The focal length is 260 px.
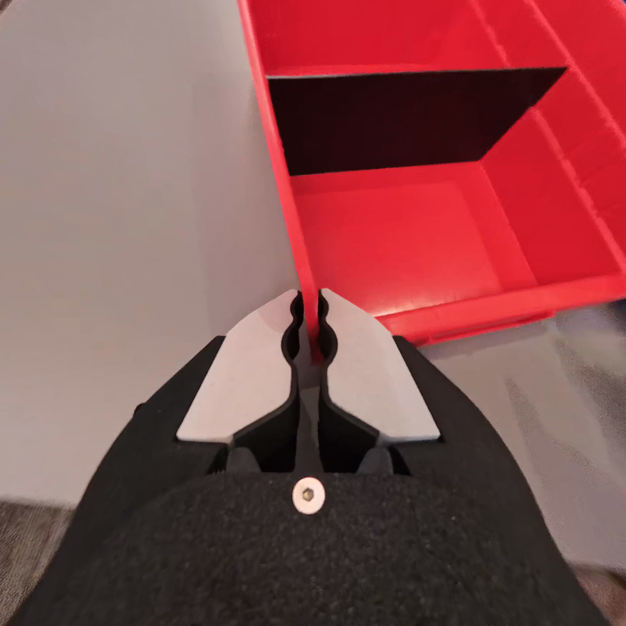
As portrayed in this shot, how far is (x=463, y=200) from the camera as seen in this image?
22.6 cm

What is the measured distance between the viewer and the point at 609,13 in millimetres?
154

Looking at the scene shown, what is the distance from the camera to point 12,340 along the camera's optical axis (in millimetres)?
162

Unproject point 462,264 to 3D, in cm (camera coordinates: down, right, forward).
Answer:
(-3.8, 11.8, 20.7)

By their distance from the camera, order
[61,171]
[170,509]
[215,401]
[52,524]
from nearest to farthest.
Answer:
[170,509] < [215,401] < [61,171] < [52,524]

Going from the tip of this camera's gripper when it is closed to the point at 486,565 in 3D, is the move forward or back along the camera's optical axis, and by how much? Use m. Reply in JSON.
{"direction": "back", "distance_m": 0.102}

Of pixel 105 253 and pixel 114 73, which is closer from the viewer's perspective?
pixel 105 253

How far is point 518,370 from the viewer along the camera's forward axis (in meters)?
0.188

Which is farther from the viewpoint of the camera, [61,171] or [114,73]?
[114,73]

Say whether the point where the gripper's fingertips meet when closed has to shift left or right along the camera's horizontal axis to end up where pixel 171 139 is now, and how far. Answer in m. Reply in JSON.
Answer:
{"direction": "left", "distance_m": 0.116}

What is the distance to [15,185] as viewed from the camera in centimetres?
19.2

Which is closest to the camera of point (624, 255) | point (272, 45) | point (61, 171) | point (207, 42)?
point (624, 255)

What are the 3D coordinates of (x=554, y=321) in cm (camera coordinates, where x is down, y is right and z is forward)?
(0.6, 18.6, 20.3)

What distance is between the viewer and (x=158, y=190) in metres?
0.203

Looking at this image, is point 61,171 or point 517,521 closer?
point 517,521

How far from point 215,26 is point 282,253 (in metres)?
0.262

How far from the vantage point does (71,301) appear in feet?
0.566

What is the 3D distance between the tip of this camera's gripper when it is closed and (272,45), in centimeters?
24.3

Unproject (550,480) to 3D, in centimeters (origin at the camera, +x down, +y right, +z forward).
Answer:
(10.7, 15.2, 16.8)

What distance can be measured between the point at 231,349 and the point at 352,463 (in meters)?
0.114

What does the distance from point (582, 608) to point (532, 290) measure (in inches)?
5.87

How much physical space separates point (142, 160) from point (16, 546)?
1.013 m

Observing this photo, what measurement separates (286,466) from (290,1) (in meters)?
0.341

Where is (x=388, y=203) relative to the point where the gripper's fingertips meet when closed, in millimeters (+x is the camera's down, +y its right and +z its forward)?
(-80, 64, 75)

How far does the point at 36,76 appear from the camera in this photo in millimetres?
224

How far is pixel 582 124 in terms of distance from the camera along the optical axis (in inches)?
6.65

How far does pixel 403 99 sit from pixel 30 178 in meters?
0.272
